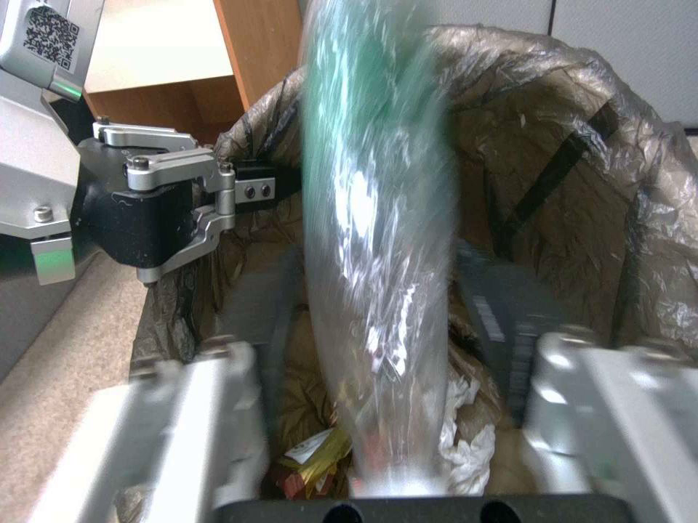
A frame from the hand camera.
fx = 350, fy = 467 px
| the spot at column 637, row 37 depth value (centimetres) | 74 |
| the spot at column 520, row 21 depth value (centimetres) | 77 |
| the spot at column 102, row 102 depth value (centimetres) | 76 |
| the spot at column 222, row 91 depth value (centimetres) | 101 |
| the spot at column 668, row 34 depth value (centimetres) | 72 |
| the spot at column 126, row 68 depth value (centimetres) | 70 |
